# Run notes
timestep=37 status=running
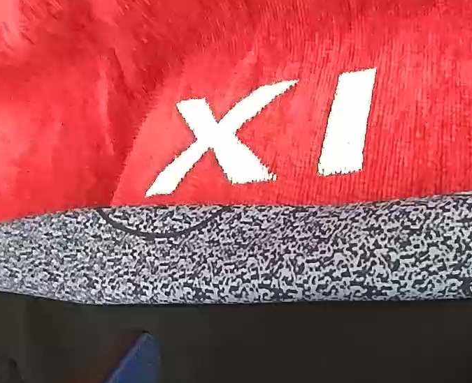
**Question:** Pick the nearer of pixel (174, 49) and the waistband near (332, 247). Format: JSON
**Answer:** {"value": "waistband near (332, 247)"}

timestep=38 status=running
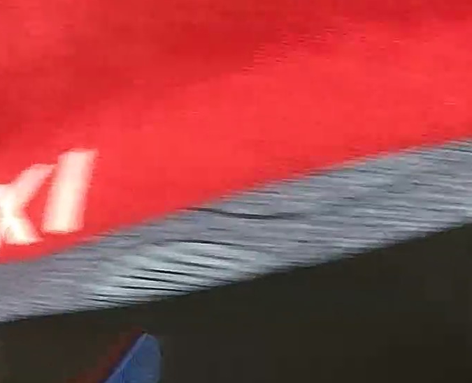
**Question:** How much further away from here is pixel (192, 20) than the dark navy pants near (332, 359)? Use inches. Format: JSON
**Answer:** {"value_in": 2.3}

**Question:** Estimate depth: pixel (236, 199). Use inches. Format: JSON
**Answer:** {"value_in": 6.6}

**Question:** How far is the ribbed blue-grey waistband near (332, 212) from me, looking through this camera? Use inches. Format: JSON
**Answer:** {"value_in": 6.2}

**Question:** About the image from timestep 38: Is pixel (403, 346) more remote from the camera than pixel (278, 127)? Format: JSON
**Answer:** {"value": false}

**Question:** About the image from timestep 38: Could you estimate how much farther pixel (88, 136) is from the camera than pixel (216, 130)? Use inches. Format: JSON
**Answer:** {"value_in": 1.3}

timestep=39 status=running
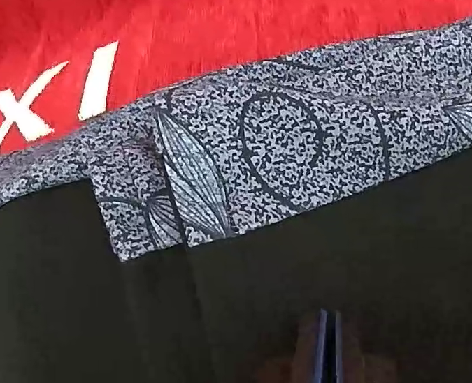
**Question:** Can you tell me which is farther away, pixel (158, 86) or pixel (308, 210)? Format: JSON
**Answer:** {"value": "pixel (158, 86)"}

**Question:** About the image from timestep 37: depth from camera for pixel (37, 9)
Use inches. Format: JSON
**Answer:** {"value_in": 7.0}

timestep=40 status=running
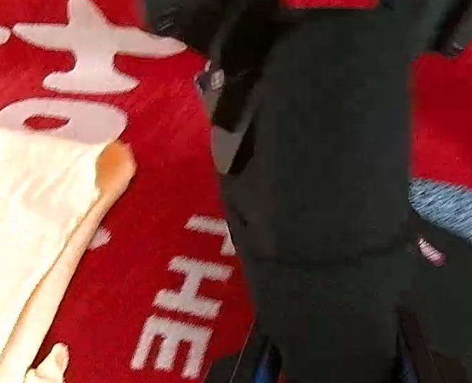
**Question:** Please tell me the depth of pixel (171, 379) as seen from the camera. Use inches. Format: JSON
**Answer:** {"value_in": 7.4}

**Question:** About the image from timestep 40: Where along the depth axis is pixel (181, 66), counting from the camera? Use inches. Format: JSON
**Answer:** {"value_in": 13.3}

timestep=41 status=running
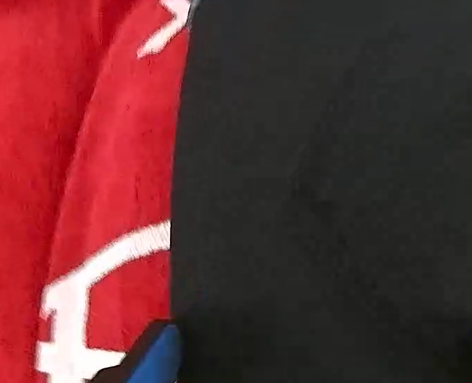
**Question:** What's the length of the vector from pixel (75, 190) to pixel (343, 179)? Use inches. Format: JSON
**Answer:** {"value_in": 6.9}

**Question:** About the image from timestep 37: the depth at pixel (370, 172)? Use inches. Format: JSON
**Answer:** {"value_in": 5.7}

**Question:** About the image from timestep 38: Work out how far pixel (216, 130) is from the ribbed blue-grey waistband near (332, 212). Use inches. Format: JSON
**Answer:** {"value_in": 3.2}

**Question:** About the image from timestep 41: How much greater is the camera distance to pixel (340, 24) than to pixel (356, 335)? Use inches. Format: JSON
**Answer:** {"value_in": 0.9}

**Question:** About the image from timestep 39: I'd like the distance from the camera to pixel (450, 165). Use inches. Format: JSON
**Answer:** {"value_in": 4.9}

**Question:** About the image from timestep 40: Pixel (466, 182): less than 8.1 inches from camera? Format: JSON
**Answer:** {"value": false}

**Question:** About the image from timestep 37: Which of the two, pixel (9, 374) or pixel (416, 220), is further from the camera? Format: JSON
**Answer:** {"value": "pixel (9, 374)"}

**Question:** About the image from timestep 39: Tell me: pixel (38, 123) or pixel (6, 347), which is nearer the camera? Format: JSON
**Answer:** {"value": "pixel (6, 347)"}

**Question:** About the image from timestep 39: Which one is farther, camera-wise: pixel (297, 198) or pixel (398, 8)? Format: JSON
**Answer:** {"value": "pixel (398, 8)"}

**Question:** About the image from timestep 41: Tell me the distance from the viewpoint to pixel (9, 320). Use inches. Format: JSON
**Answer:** {"value_in": 8.2}

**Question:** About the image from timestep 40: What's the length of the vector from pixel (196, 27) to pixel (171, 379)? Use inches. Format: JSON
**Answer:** {"value_in": 6.5}

